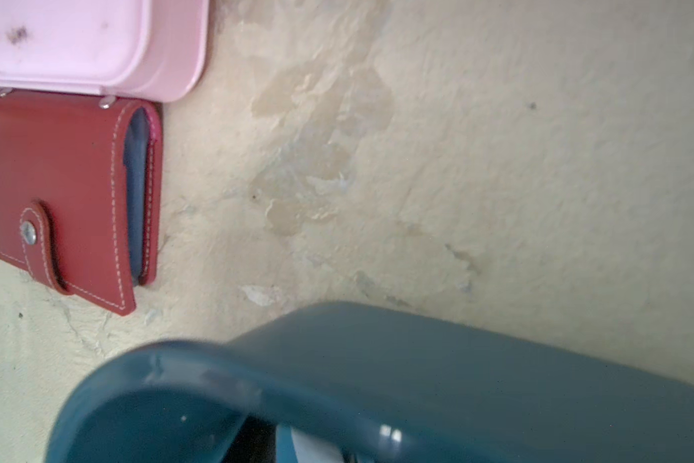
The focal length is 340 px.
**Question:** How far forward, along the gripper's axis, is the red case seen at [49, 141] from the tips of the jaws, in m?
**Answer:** Roughly 0.077 meters.

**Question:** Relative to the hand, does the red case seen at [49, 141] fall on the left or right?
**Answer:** Left.

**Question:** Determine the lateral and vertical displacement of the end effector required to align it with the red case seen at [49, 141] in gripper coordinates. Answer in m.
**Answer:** 0.116 meters to the left, 0.056 meters up.

